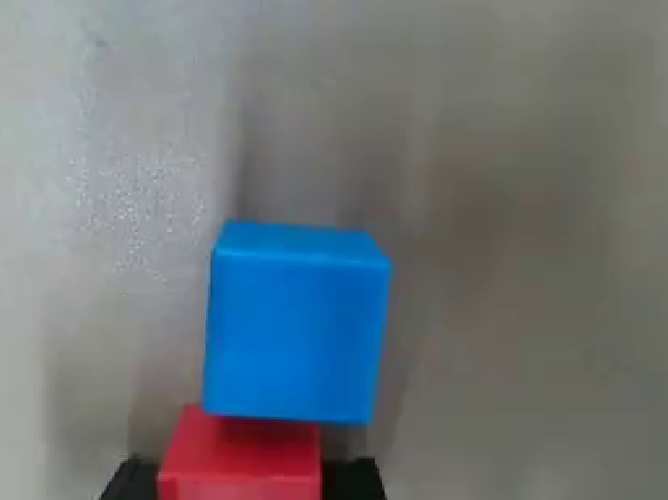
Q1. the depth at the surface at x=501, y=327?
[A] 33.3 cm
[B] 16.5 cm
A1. B

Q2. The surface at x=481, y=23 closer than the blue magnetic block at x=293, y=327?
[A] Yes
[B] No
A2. B

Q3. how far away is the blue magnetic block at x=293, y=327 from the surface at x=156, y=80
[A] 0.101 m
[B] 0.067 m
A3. B

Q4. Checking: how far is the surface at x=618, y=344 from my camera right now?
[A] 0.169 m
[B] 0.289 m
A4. A

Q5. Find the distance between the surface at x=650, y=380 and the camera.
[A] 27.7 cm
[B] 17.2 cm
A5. B

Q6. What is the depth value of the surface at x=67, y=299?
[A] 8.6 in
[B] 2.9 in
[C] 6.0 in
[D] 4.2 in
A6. C

